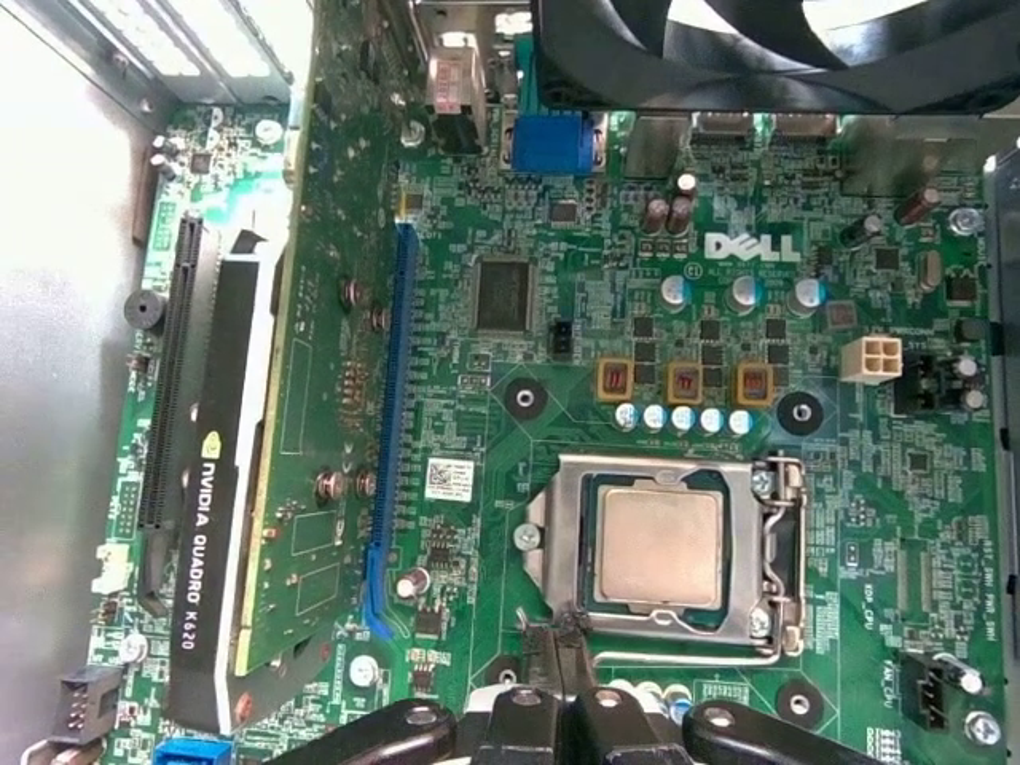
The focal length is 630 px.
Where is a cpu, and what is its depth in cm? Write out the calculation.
Location: (668, 547)
Edge pixels: (597, 543), (723, 550)
Size in pixels = sqrt((723 - 597)^2 + (550 - 543)^2) = 126 px
Real size: about 3.2 cm
Distance = focal length * real size / size in pixels = 630 * 3.2 / 126 = 16.0 cm
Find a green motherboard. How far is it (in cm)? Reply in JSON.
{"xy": [526, 192], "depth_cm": 18.5}
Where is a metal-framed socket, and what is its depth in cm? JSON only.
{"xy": [550, 544], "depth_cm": 16.7}
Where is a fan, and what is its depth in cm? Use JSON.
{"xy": [717, 32], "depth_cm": 12.9}
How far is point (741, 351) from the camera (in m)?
0.174
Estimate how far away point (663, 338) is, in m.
0.176
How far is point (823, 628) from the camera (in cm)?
16.2
